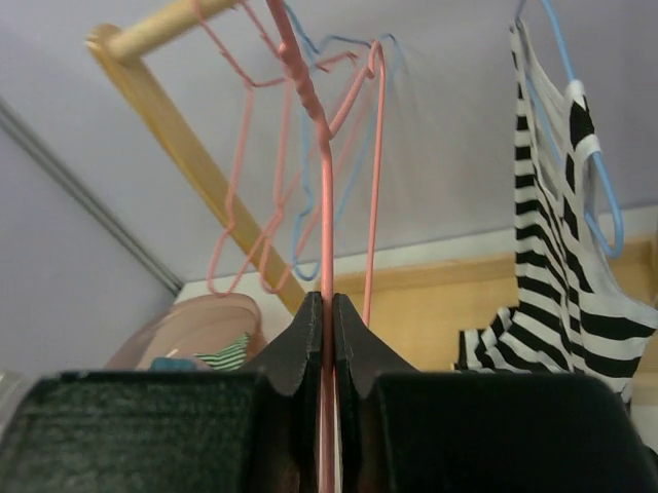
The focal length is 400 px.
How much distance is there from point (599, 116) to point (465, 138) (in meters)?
0.192

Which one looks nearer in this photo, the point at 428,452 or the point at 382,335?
the point at 428,452

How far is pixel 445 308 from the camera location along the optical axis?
693 millimetres

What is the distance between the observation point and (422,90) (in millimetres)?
615

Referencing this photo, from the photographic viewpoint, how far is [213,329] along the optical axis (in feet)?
2.820

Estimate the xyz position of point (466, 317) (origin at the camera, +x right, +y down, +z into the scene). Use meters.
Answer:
(0.220, 0.111, 0.664)

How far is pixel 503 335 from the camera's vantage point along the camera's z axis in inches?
23.49

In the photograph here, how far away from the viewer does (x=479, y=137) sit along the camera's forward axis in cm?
65.0

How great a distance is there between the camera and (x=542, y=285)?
22.06 inches

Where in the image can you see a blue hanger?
(614, 212)

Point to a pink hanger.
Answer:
(326, 205)

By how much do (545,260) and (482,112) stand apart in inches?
9.77

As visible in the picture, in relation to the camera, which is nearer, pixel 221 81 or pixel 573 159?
pixel 573 159

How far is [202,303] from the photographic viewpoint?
847mm

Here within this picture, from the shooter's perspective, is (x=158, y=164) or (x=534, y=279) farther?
(x=158, y=164)

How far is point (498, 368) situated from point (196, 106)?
649mm

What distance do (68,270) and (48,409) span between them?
1.028m

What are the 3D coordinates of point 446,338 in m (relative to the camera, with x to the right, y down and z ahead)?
(0.184, 0.142, 0.652)

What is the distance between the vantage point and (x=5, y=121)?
807 millimetres
